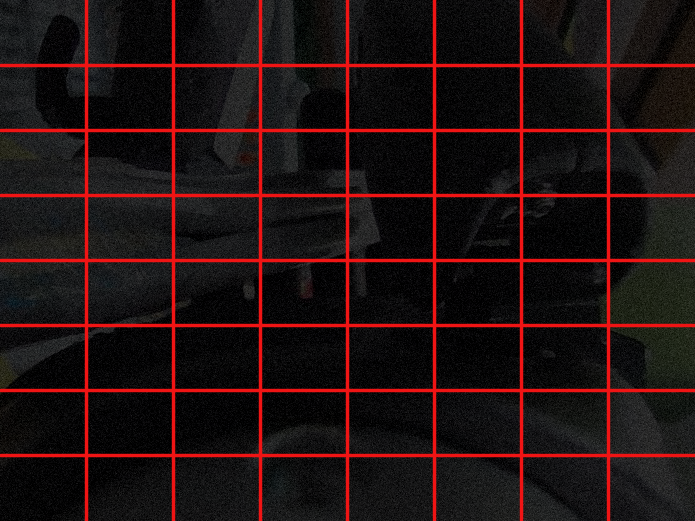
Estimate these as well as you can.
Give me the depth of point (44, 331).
2.5 inches.
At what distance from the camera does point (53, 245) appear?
2.5 inches.
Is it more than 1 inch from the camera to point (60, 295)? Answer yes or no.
Yes.
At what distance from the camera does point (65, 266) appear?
2.5 inches.
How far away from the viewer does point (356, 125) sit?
3.8 inches.
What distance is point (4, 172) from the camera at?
2.6 inches.
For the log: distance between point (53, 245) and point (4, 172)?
0.7 inches.
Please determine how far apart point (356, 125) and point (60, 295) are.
2.9 inches.
